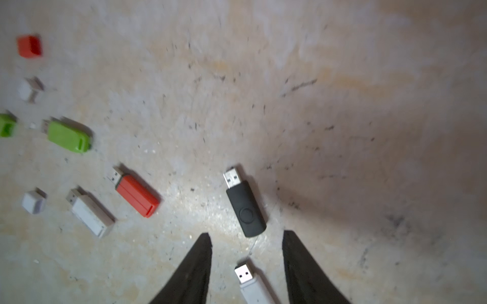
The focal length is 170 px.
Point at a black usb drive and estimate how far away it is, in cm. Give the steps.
Position in the image: (239, 191)
Endpoints: (232, 206), (254, 197)
Span in the image = √((254 - 232)² + (206 - 197)²) = 24 px
Real span ≈ 1.8 cm
Depth = focal length × real span / span in the image = 170 × 1.8 / 24 = 12.8 cm
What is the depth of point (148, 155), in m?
0.155
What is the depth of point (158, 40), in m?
0.145
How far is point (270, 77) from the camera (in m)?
0.130
